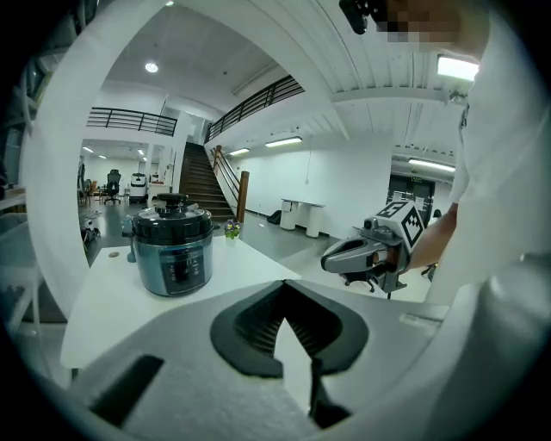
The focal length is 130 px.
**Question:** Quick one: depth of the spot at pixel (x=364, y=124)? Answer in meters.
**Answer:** 2.05 m

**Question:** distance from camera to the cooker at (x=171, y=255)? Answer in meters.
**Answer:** 0.26 m

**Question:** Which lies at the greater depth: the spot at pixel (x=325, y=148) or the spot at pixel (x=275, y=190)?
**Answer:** The spot at pixel (x=275, y=190)

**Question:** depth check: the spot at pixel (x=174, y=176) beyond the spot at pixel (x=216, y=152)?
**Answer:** Nope

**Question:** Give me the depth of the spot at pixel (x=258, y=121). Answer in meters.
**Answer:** 2.79 m

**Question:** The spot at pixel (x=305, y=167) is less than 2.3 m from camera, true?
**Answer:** Nope

